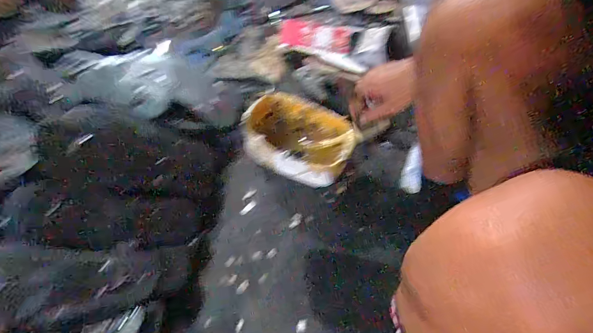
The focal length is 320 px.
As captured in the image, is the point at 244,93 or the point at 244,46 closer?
the point at 244,93

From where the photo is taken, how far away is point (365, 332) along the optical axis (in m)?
0.491

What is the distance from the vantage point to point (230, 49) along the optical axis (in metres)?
0.825

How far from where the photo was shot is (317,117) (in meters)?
0.616

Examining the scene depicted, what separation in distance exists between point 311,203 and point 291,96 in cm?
20.9

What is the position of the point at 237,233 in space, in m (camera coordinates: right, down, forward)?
(-0.105, 0.118, 0.570)

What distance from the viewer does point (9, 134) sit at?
0.676 m

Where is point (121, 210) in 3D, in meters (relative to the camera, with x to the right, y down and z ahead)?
(-0.284, 0.073, 0.527)

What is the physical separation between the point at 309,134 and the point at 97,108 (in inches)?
14.67

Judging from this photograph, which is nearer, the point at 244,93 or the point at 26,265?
the point at 26,265

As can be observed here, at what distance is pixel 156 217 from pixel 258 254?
18.2 centimetres

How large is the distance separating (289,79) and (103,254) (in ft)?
1.642

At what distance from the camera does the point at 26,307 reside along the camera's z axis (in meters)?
0.412

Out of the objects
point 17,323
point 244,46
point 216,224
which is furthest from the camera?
point 244,46

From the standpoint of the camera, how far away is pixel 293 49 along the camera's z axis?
79.9 centimetres

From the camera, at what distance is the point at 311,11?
0.931 meters

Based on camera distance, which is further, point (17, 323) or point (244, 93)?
point (244, 93)

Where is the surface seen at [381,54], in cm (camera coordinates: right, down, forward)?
(19.7, -25.8, 74.7)

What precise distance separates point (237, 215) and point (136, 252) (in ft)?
0.565

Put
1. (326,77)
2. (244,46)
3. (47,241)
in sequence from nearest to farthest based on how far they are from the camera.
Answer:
(47,241), (326,77), (244,46)

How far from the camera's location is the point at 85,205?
19.78 inches

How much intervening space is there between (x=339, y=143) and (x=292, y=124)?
0.323 feet

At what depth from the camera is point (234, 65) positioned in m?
0.758
